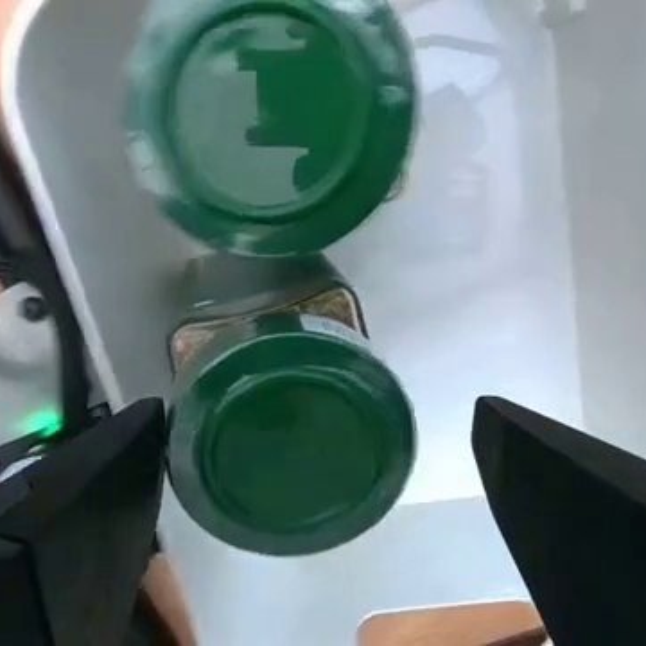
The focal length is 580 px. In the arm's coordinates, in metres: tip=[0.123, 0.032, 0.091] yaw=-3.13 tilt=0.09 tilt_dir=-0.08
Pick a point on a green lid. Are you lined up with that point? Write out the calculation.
Green lid: pixel (289, 438)
Where the gripper would land: (315, 430)
Error right in the image ≈ -0.004 m
Error up in the image ≈ 0.007 m
Image right, in the arm's axes = (cos(yaw), sin(yaw)) = (cos(-3.13), sin(-3.13)) = (-1.000, -0.012)
Image up, in the arm's axes = (-sin(yaw), cos(yaw)) = (0.012, -1.000)
Move = error right * image right + error up * image up = -0.004 * (-1.000, -0.012) + 0.007 * (0.012, -1.000) = (0.004, -0.007) m
Goal = tip + move = (0.123, 0.032) + (0.004, -0.007) = (0.127, 0.025) m
Length of the move = sqrt(0.004^2 + (-0.007)^2) = 0.008 m
Lined up (within 0.02 m)? 0.008 < 0.02, so yes
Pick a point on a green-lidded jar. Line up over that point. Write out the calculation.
Green-lidded jar: pixel (270, 117)
Where the gripper would land: (315, 430)
Error right in the image ≈ -0.008 m
Error up in the image ≈ 0.055 m
Image right, in the arm's axes = (cos(yaw), sin(yaw)) = (cos(-3.13), sin(-3.13)) = (-1.000, -0.012)
Image up, in the arm's axes = (-sin(yaw), cos(yaw)) = (0.012, -1.000)
Move = error right * image right + error up * image up = -0.008 * (-1.000, -0.012) + 0.055 * (0.012, -1.000) = (0.009, -0.055) m
Goal = tip + move = (0.123, 0.032) + (0.009, -0.055) = (0.132, -0.023) m
Length of the move = sqrt(0.009^2 + (-0.055)^2) = 0.056 m
Lined up before the move (within 0.02 m)? 0.056 >= 0.02, so no
